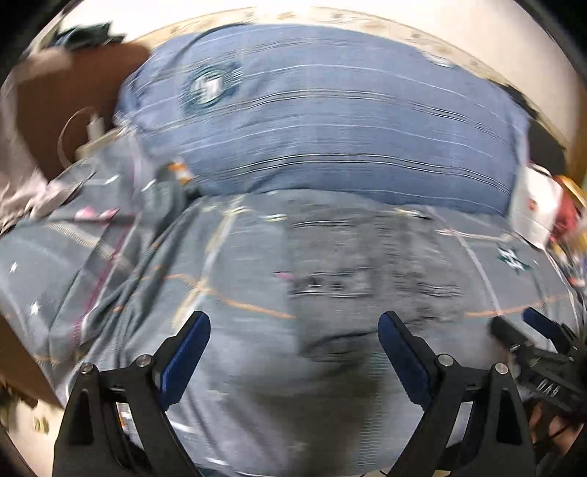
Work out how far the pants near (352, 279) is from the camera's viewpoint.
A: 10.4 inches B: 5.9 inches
A
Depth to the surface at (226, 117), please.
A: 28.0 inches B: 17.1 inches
B
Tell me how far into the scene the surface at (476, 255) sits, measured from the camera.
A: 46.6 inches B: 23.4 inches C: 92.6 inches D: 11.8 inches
D
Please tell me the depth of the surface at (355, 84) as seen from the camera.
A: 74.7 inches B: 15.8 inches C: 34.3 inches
B
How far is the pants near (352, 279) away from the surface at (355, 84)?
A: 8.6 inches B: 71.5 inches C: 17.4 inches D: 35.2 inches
C
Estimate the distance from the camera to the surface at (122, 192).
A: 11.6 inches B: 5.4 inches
A
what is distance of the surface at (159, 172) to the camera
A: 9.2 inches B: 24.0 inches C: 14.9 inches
C
